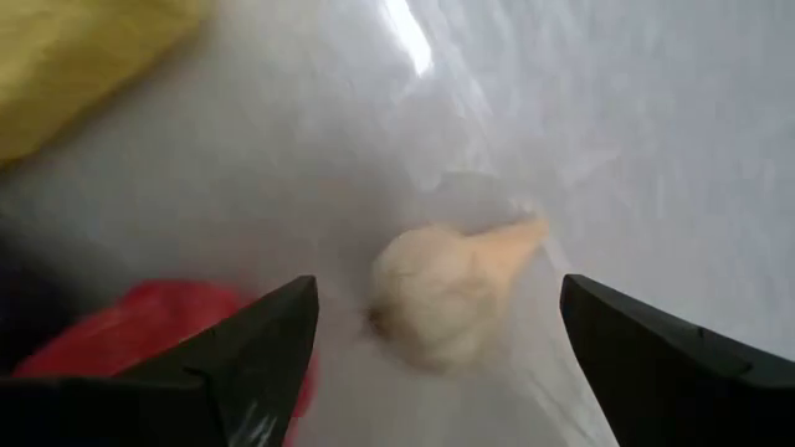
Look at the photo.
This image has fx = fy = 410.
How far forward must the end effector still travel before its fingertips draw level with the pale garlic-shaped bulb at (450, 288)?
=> about 3.9 cm
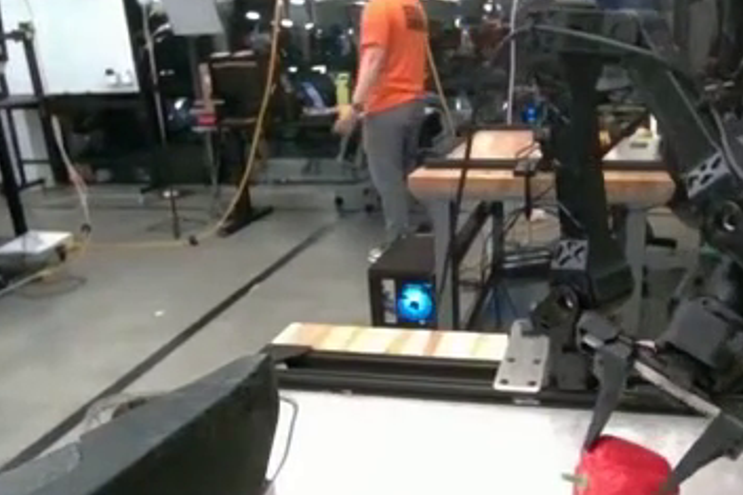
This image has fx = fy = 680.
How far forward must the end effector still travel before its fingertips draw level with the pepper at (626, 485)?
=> about 33.2 cm
